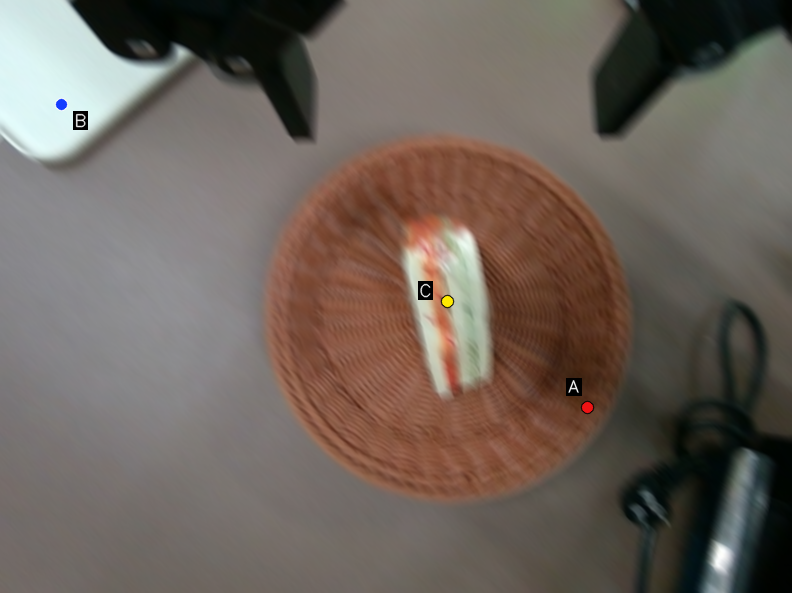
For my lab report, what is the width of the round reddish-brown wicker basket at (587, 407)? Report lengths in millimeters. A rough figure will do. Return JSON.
{"answer_mm": 288}
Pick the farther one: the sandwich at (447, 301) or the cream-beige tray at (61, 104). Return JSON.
{"answer": "cream-beige tray"}
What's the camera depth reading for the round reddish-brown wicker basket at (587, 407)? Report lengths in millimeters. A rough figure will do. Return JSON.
{"answer_mm": 372}
